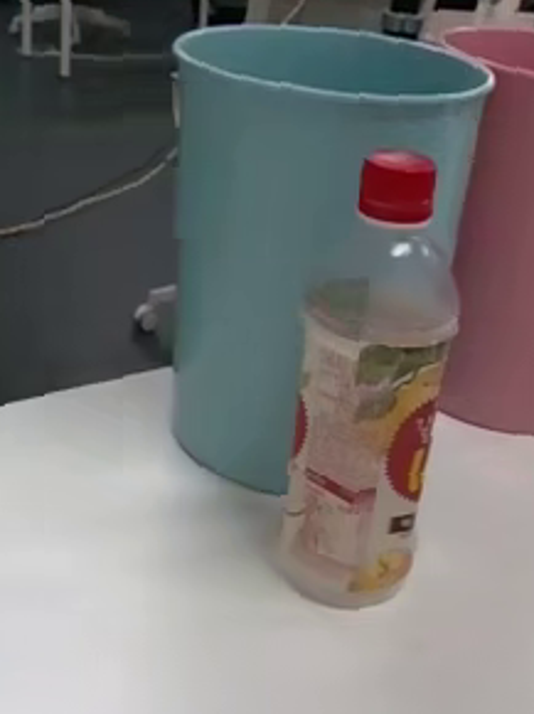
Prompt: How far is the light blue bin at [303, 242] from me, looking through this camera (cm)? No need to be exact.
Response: The camera is separated from the light blue bin at [303, 242] by 45 cm.

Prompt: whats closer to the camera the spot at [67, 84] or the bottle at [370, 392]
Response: The spot at [67, 84] and the bottle at [370, 392] differ in depth, and the closer of them is the bottle at [370, 392].

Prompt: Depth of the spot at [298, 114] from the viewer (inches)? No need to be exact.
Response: The distance between the lens and the spot at [298, 114] is 17 in.

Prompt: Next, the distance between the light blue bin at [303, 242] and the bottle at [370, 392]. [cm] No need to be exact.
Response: The segment joining the light blue bin at [303, 242] and the bottle at [370, 392] has a length of 9 cm.

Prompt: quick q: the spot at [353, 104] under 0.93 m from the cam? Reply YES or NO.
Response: YES

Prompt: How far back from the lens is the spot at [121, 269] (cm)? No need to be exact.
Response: The spot at [121, 269] has a depth from the camera of 282 cm.

